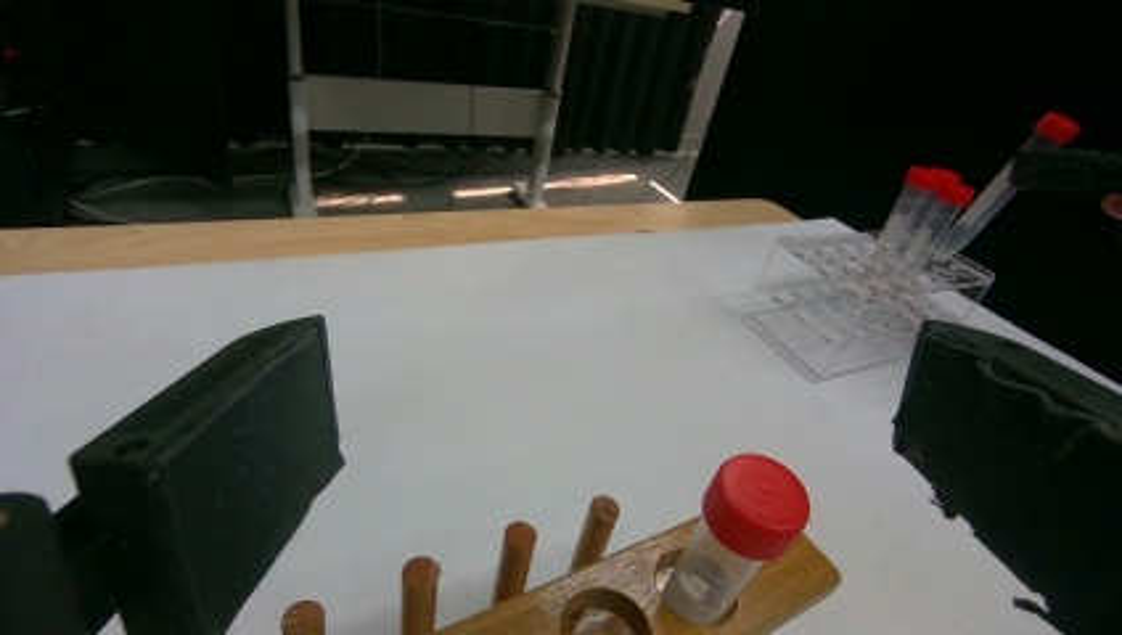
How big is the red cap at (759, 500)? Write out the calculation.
Real span ≈ 2.2 cm
Opposite edges: (728, 548), (782, 467)
Apparent span = sqrt((782 - 728)^2 + (548 - 467)^2) = 97 px
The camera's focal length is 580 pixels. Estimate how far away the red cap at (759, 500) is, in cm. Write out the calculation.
Depth = focal length * real span / apparent span = 580 * 2.2 / 97 = 13.2 cm
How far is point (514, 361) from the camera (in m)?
0.35
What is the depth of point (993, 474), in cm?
7.1
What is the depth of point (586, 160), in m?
2.54
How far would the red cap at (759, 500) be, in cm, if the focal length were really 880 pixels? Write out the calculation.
Depth = focal length * real span / apparent span = 880 * 2.2 / 97 = 20.0 cm
